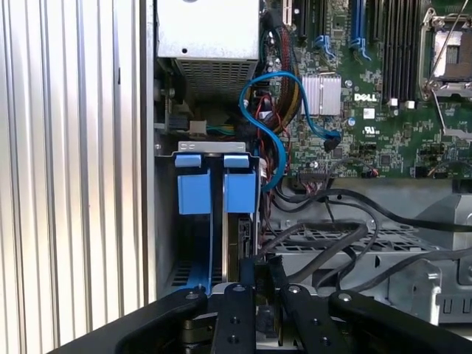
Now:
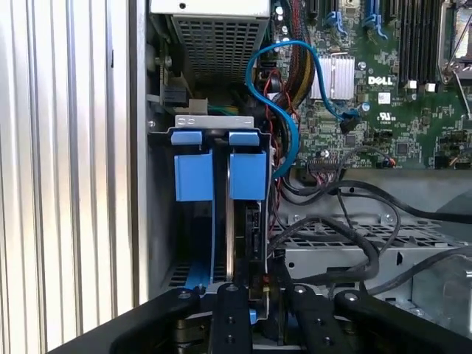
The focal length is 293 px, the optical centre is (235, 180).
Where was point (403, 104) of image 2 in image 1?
[386, 119]
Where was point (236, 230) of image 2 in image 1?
[230, 238]
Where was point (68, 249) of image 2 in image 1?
[78, 251]
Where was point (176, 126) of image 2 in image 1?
[179, 150]
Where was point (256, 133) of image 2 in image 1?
[247, 157]
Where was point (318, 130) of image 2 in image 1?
[308, 143]
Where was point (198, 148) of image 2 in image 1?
[198, 168]
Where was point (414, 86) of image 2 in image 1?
[395, 104]
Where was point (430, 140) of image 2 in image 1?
[411, 152]
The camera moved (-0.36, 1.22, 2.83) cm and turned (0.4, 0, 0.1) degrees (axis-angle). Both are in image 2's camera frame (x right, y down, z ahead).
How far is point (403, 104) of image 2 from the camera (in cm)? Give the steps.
In image 1: (386, 119)
Lens distortion: small
Without the rotation = (386, 119) rotated by (-0.4, 0, -0.1) degrees = (386, 121)
Disparity in x = 386 - 403 = -17 px
Pixels from centre = 386 - 235 = 151 px
Depth = (focal length * move right - pixels from centre * move ahead) / disparity = (293 * (-0.36) - 151 * 2.83) / (-17) = (-105.48 - 427.33) / (-17) = -532.81 / (-17) = 31.3 cm
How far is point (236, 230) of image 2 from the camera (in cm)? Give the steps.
In image 1: (230, 238)
Lens distortion: small
Without the rotation = (230, 238) rotated by (-0.4, 0, -0.1) degrees = (230, 240)
Disparity in y = 240 - 230 = 10 px
Pixels from centre = 240 - 180 = 60 px
Depth = (focal length * move down - pixels from centre * move ahead) / disparity = (293 * 1.22 - 60 * 2.83) / 10 = (357.46 - 169.8) / 10 = 187.66 / 10 = 18.8 cm
